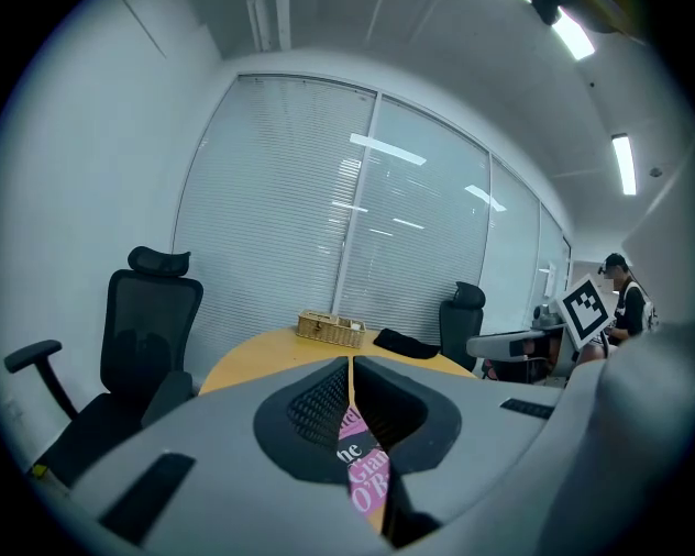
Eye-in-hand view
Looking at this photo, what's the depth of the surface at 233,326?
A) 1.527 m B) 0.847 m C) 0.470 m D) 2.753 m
B
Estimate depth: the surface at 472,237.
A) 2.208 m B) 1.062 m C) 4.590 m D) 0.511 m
B
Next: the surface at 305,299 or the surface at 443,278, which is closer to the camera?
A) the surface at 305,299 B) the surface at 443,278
A
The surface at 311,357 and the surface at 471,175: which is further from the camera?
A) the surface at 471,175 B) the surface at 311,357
A
